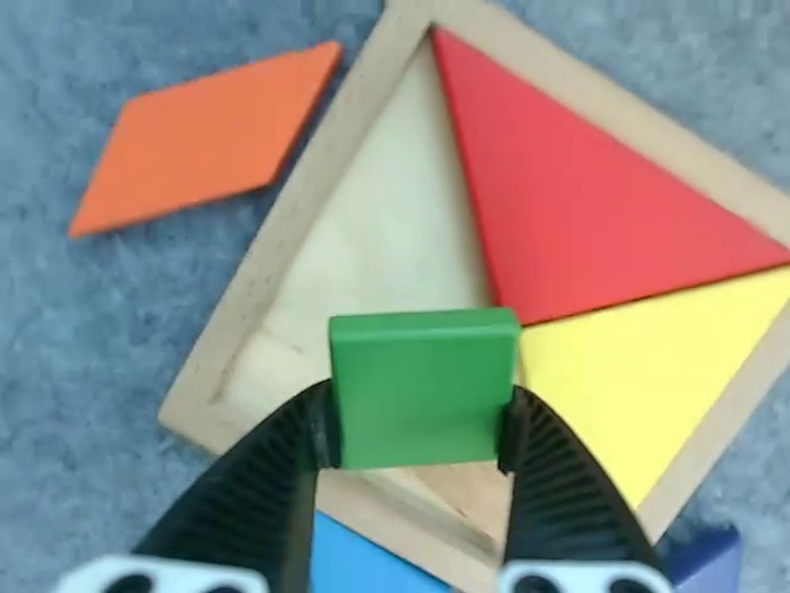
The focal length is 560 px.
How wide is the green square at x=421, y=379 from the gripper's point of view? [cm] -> Around 3.4 cm, I'd say.
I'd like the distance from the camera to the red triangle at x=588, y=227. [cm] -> 12.8 cm.
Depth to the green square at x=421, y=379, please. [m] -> Its depth is about 0.108 m.
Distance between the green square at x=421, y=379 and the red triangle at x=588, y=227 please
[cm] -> Estimated: 5.4 cm.
